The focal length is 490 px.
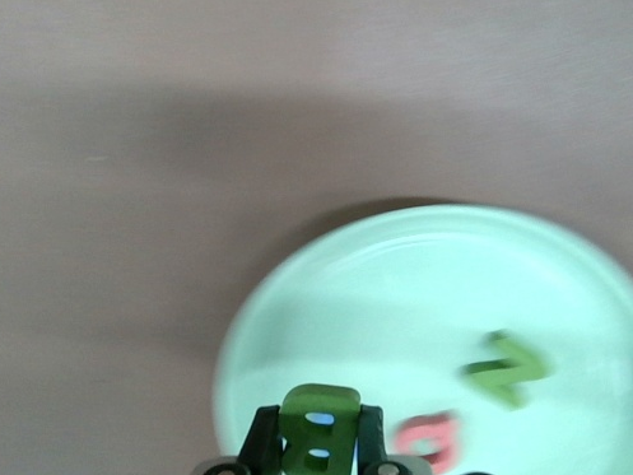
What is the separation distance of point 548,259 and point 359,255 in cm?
8.1

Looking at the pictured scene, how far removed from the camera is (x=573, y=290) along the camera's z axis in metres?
0.209

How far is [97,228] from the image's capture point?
0.237 m

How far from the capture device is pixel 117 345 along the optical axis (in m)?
0.253

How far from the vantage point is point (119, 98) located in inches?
8.67

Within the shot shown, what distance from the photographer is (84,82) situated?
22.0 cm

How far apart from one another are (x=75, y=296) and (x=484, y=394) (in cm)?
20.5

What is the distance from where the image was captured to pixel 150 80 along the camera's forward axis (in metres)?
0.217

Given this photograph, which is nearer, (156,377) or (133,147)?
(133,147)

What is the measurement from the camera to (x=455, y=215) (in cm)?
19.6

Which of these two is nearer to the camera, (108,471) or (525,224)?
(525,224)

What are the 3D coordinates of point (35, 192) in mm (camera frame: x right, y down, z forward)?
(-130, -20, 237)

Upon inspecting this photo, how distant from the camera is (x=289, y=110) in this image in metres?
0.212

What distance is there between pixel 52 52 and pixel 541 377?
26.1cm

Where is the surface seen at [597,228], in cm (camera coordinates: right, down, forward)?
(12.4, -0.4, 20.8)

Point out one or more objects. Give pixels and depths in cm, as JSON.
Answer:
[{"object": "red letter", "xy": [429, 439], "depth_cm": 23.8}, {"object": "pale green plate", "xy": [604, 315], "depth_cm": 20.6}]

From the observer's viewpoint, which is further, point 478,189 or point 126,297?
point 126,297
